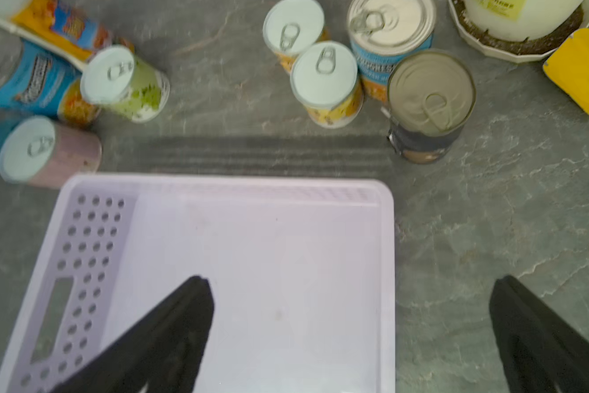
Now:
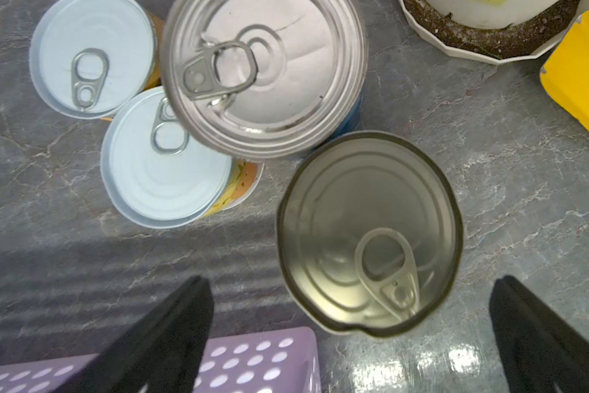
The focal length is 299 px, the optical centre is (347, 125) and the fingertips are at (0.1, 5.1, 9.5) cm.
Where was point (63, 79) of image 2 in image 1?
[277, 36]
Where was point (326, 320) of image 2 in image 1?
[406, 124]
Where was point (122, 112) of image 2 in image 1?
[303, 52]
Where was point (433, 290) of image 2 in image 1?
[459, 119]
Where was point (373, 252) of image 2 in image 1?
[430, 101]
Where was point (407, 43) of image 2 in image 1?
[458, 46]
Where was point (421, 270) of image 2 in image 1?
[454, 110]
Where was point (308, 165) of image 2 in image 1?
[403, 62]
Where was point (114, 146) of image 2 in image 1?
[297, 68]
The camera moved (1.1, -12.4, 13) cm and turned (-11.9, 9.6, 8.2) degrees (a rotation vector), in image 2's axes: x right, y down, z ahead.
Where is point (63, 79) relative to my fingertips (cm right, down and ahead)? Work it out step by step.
Same point in image 1: (277, 36)
Lens distortion: small
Without the rotation = (277, 36) rotated by (11.9, -9.6, -8.2) degrees = (193, -28)
Shift in x = 193 - 63 = 130 px
Pixels from centre = 193 - 347 = -154 px
Depth = (focal length · move right - pixels from centre · move ahead) / shift = (299 · 1.1 - (-154) · 13) / 130 = (328.9 - (-2002)) / 130 = 2330.9 / 130 = 17.9 cm
Right of the camera ≈ -17.1 cm
Down from the camera ≈ -2.6 cm
Offset = (right, down, depth) - fingertips = (-17.1, -2.6, 17.9) - (0.1, 5.1, 9.5) = (-17.2, -7.7, 8.4) cm
Is that point where the fingertips would close? no
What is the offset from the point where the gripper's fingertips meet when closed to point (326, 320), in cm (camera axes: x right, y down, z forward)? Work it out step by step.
Same point in image 1: (406, 124)
Lens distortion: small
Without the rotation = (406, 124) rotated by (11.9, -9.6, -8.2) degrees = (351, 57)
Shift in y = 57 - 320 = -263 px
Pixels from centre = 57 - 125 = -68 px
Depth = (focal length · move down - pixels from centre · move ahead) / shift = (299 · (-12.4) - (-68) · 13) / (-263) = (-3707.6 - (-884)) / (-263) = -2823.6 / (-263) = 10.7 cm
Right of the camera ≈ -0.8 cm
Down from the camera ≈ 6.5 cm
Offset = (right, down, depth) - fingertips = (-0.8, 6.5, 10.7) - (0.1, 5.1, 9.5) = (-0.9, 1.4, 1.2) cm
Is that point where the fingertips would close? no
